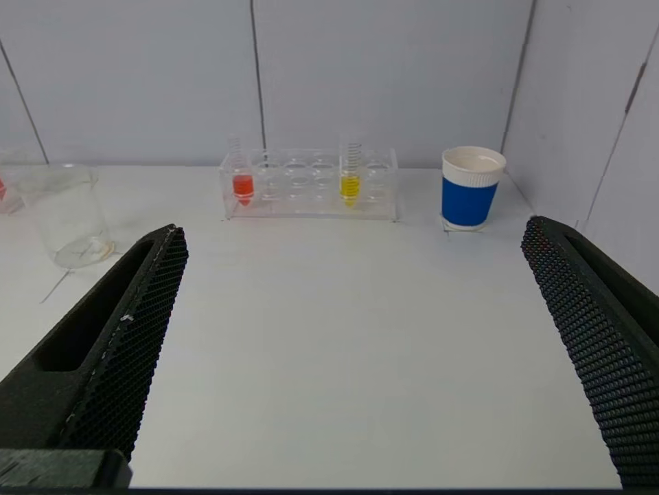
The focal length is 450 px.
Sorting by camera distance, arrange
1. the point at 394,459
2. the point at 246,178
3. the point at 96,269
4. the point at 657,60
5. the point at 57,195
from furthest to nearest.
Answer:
the point at 246,178
the point at 96,269
the point at 57,195
the point at 657,60
the point at 394,459

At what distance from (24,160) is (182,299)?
53.8 cm

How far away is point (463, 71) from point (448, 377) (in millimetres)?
484

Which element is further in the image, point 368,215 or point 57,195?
point 368,215

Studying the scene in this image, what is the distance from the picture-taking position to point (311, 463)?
1.092ft

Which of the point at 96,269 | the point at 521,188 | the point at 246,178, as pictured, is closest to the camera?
the point at 96,269

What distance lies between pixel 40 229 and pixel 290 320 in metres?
0.30

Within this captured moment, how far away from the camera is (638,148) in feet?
1.32

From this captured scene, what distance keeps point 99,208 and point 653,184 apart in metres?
0.57

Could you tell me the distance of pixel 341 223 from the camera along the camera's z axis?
61.2 cm

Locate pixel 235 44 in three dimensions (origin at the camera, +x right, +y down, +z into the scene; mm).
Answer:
(-142, -304, 669)

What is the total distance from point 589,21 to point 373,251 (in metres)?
0.34

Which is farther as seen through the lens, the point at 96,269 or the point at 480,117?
the point at 480,117

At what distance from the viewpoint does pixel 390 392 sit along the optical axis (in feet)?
1.26

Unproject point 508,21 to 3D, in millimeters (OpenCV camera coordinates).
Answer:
(253, -320, 640)

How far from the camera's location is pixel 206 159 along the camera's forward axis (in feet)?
2.56

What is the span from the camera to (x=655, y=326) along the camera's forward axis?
8.6 cm

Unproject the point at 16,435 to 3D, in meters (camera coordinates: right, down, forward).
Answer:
(-0.045, 0.027, 0.063)

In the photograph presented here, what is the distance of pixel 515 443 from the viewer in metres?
0.34

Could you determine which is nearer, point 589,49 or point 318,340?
point 318,340

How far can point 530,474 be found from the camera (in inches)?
12.82

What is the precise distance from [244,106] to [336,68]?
16.0 centimetres

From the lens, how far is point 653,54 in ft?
1.27
